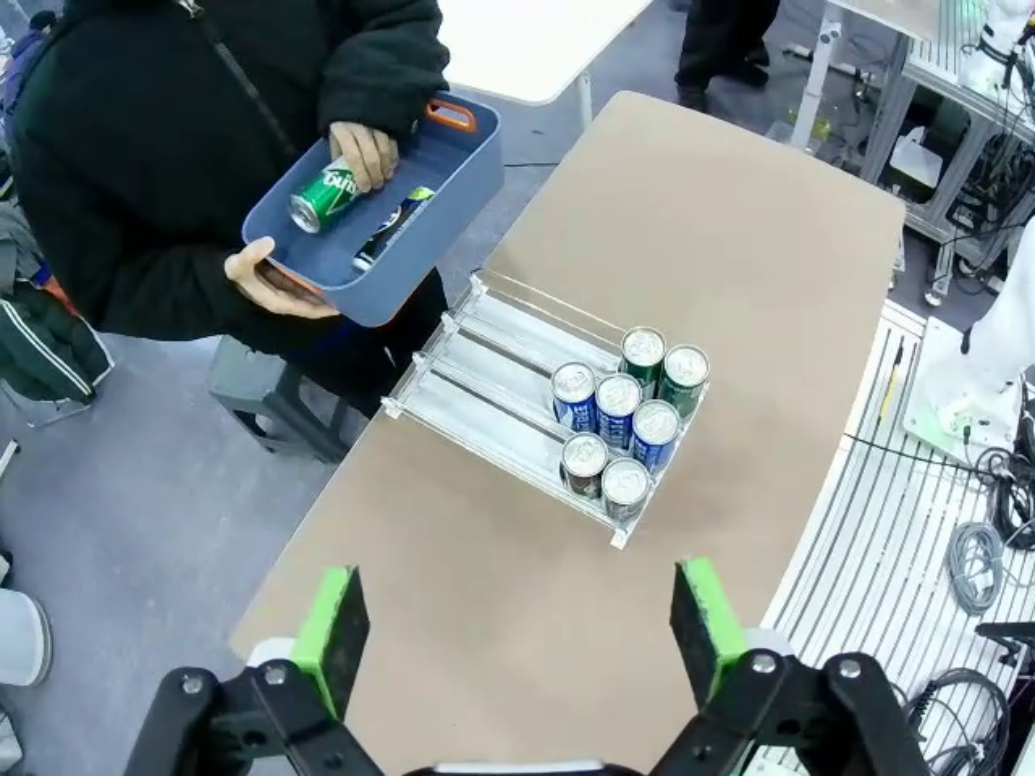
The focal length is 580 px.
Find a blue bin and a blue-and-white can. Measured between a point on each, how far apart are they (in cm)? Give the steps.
Blue bin: at (450, 128), depth ≈ 65.5 cm
Blue-and-white can: at (573, 383), depth ≈ 65.0 cm
Gap in the image plane ≈ 34.4 cm
Depth gap = 65.5 - 65.0 = 0.5 cm
Total distance = √(gap in the image plane² + depth gap²) = √(34.4² + 0.5²) = 34.4 cm
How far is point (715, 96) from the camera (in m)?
2.233
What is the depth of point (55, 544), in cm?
176.1
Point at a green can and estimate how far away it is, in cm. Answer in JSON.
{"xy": [684, 372], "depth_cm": 63.5}
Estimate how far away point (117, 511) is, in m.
1.785
